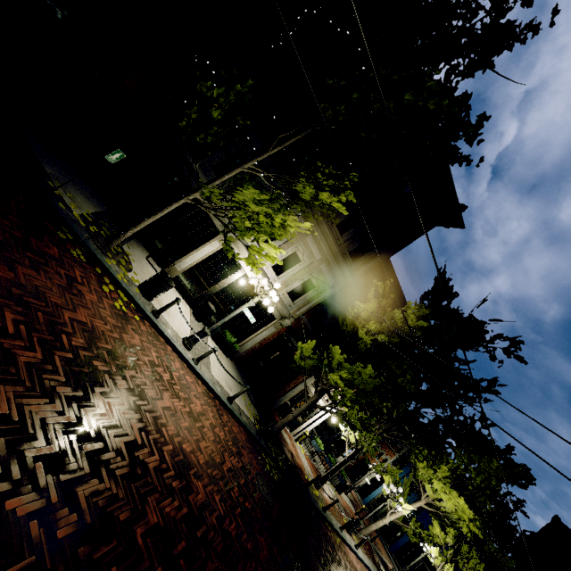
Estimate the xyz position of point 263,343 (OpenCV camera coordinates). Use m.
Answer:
(-1.14, 3.05, 14.88)

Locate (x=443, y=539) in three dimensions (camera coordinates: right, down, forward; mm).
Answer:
(13659, 21893, 24625)

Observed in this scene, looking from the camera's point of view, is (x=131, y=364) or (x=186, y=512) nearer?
(x=186, y=512)

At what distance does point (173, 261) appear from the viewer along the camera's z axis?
12.4 m

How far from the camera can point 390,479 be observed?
1686cm

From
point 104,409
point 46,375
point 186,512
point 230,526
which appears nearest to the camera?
point 46,375

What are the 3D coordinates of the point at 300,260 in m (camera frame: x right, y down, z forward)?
(0.72, -1.20, 13.92)

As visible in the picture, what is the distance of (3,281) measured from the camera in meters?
4.16

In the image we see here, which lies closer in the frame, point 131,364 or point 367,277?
point 131,364

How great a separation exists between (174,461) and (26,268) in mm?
4262

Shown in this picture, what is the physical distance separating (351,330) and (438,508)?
14.0m

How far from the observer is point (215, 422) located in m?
8.19

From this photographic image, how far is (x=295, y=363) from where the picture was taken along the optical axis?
1606cm

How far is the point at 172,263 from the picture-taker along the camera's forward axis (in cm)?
1209

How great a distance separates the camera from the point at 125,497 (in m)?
3.87

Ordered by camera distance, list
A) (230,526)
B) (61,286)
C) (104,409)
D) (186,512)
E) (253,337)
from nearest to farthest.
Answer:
(104,409) < (186,512) < (61,286) < (230,526) < (253,337)

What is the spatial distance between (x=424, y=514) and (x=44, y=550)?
128ft

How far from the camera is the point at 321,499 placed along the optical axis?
14117 millimetres

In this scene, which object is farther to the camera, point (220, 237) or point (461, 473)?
point (461, 473)

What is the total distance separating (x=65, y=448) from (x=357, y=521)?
1729 cm

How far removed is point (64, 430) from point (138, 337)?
3488 millimetres

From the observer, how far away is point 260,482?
336 inches

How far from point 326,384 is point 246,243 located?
6.99 meters
